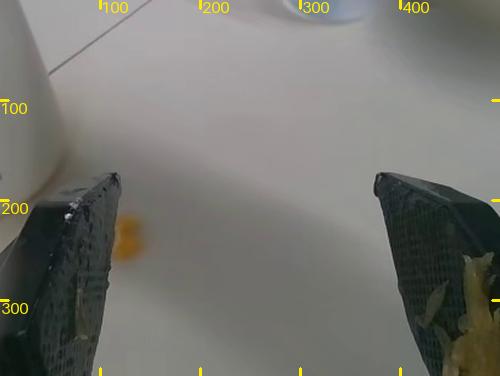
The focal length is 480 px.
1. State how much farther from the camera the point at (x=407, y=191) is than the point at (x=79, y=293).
21 millimetres
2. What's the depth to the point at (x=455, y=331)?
75 millimetres
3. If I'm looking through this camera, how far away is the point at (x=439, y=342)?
80 millimetres
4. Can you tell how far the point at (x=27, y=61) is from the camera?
242 millimetres
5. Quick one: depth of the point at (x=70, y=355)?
68 millimetres
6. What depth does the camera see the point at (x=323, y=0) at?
424 millimetres
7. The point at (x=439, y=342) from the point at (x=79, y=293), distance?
56 millimetres
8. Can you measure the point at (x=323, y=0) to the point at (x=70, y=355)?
414 millimetres
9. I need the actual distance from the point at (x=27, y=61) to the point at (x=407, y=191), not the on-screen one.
220 millimetres
